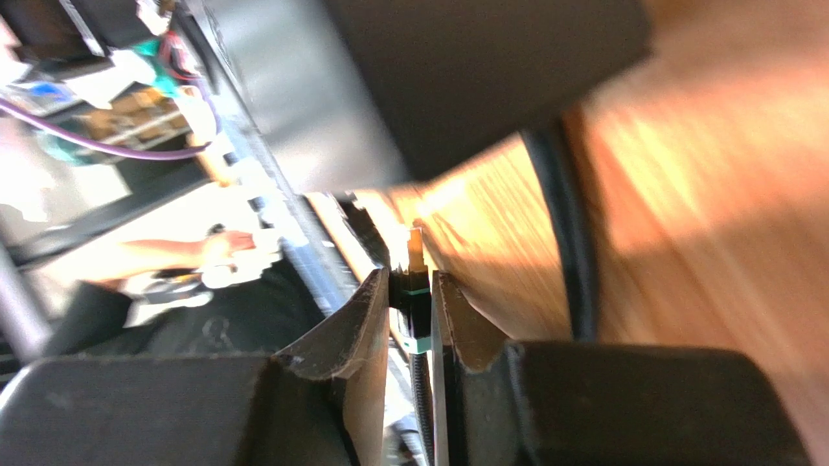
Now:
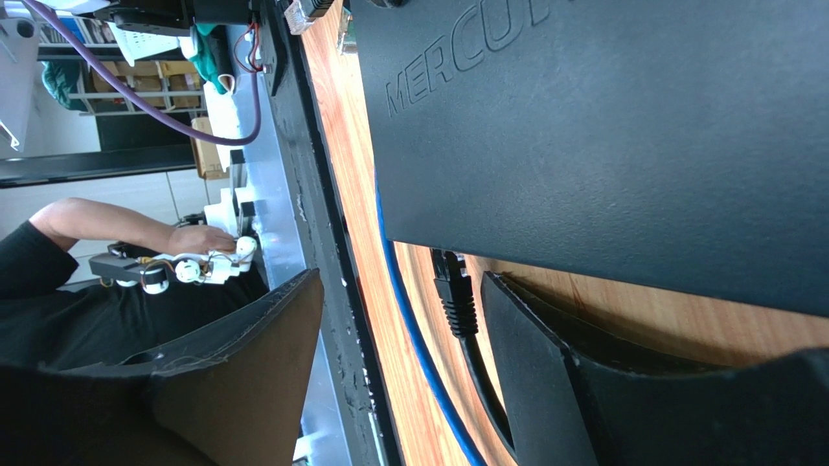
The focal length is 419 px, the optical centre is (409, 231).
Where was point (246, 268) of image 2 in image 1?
[278, 257]
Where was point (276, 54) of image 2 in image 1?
[199, 55]
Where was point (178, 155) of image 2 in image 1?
[192, 174]
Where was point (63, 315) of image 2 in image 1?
[138, 346]
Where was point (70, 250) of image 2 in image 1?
[123, 289]
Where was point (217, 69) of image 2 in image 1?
[178, 83]
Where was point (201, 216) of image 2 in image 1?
[218, 225]
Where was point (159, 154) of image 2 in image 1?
[177, 178]
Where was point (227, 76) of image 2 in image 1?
[187, 87]
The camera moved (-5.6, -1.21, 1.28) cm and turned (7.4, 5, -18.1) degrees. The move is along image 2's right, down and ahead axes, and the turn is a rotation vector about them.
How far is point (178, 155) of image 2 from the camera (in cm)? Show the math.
Match in image 1: (192, 174)
Lens distortion: small
Without the rotation = (192, 174) rotated by (-7.4, -5, 18.1) degrees = (170, 154)
Parallax in x = 170 - 178 = -8 px, too small to triangulate
Depth ≈ 413.5 cm
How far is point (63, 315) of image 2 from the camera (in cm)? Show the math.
Match in image 1: (138, 346)
Lens distortion: small
Without the rotation = (138, 346) rotated by (-7.4, -5, 18.1) degrees = (39, 308)
Parallax in x = 39 - 63 = -24 px
Pixels from centre = 39 - 409 = -370 px
Depth = (focal length × move right - pixels from centre × move ahead) / parallax = (419 × (-5.6) - (-370) × 1.28) / (-24) = (-2346.4 - (-473.6)) / (-24) = -1872.8 / (-24) = 78.0 cm
